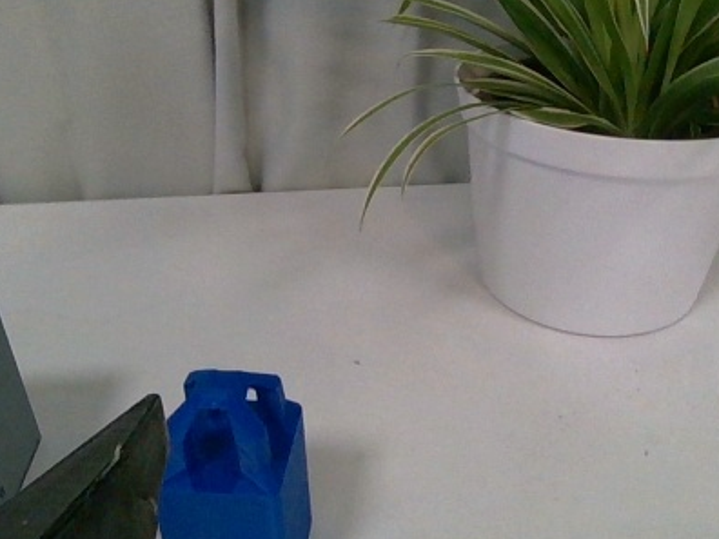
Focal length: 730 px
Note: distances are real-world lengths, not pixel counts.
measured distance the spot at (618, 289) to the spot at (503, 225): 2.9 inches
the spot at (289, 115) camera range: 21.8 inches
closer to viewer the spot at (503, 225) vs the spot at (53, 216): the spot at (503, 225)
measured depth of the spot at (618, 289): 15.5 inches
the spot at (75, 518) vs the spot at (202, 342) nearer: the spot at (75, 518)
